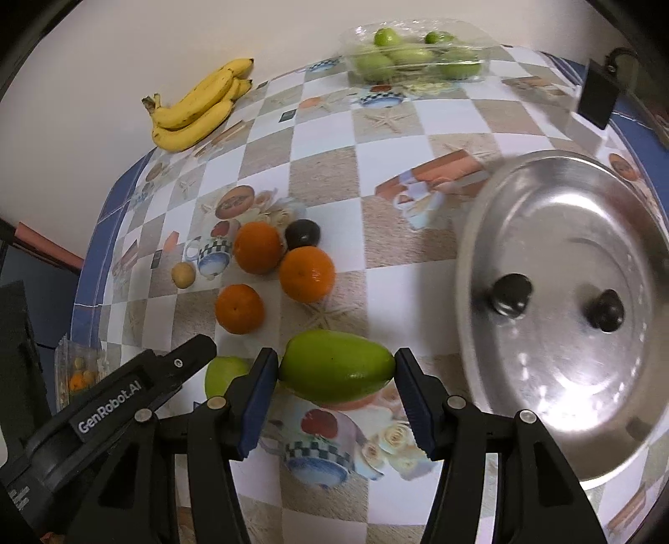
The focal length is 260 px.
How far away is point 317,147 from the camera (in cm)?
22.5

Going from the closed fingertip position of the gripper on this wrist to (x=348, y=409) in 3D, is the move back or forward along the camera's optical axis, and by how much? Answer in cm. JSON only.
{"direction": "forward", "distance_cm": 2.4}

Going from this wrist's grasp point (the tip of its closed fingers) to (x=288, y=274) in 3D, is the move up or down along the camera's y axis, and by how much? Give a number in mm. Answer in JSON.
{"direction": "up", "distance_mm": 45}

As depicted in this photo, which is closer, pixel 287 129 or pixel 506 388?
pixel 506 388

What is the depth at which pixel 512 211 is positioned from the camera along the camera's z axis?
14.0 cm

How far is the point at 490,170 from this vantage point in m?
0.164

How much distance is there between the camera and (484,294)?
13.5 centimetres

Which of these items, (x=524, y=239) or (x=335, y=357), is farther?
(x=524, y=239)

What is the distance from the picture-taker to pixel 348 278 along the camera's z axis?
179mm

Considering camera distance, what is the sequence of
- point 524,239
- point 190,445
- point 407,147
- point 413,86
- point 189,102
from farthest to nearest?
point 189,102
point 413,86
point 407,147
point 524,239
point 190,445

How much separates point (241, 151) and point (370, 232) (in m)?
0.206

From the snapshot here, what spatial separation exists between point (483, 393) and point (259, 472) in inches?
6.68

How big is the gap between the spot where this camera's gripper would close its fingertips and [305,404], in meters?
0.059

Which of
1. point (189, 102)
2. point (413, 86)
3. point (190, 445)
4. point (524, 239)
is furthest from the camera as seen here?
point (189, 102)

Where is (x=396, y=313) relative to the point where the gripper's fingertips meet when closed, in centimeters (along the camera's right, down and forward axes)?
(3.9, -2.0, 3.3)

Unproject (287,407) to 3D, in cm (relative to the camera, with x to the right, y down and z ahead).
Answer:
(-3.2, 8.5, 16.6)

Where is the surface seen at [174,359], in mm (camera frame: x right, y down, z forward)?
(-87, 39, 118)

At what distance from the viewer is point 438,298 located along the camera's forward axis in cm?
15.5

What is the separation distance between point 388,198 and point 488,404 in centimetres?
15.6

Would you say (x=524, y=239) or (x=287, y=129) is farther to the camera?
(x=287, y=129)

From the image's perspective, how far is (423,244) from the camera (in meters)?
0.168

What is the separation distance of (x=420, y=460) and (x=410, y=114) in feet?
0.952

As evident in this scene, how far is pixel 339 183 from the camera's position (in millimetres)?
204

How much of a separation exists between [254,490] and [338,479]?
0.076 m

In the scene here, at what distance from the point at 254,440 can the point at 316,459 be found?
104 millimetres

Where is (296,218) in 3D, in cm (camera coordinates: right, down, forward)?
(-3.1, -5.9, 20.9)

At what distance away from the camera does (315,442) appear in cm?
15.2
